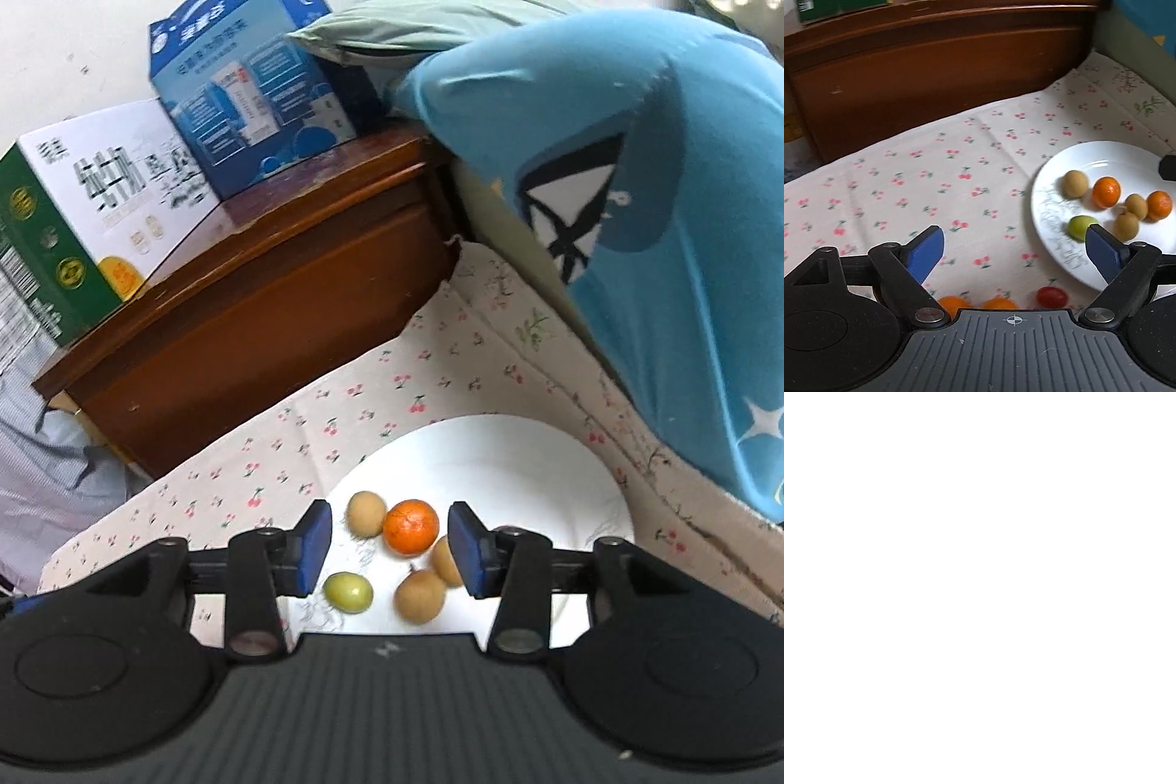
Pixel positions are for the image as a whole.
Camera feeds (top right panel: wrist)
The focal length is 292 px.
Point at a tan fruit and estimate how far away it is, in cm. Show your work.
Pixel: (1075, 183)
Endpoints: (1075, 170), (1075, 199)
Size in pixels = 199 - 170 = 29 px
True size ~ 3.0 cm
Distance from the camera = focal length * true size / size in pixels = 292 * 3.0 / 29 = 30.2 cm
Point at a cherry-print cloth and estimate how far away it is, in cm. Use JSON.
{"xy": [921, 179], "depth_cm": 31.0}
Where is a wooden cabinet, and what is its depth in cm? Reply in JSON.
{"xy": [936, 55], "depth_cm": 34.8}
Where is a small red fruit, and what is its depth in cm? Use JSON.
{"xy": [1051, 296], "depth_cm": 21.9}
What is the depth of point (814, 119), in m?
0.326
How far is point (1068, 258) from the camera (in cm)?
24.6
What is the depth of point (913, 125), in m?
0.407
